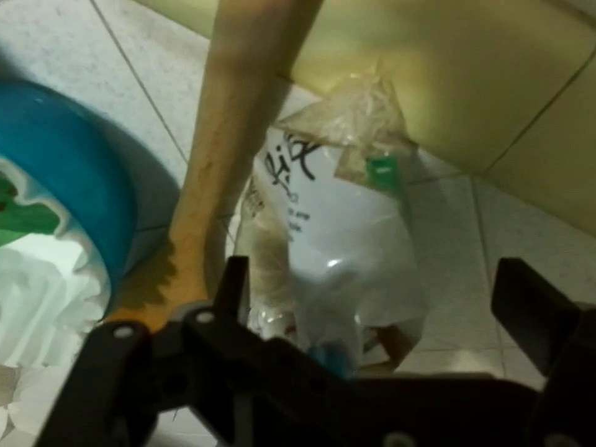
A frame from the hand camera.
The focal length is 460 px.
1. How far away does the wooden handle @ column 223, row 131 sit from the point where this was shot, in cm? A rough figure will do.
15 cm
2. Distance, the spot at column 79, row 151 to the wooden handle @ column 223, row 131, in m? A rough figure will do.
0.06 m
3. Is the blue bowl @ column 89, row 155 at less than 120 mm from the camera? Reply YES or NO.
NO
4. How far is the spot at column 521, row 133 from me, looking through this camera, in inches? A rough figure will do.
6 in
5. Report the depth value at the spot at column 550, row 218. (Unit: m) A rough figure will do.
0.18 m
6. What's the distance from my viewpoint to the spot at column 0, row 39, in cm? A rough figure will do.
17 cm
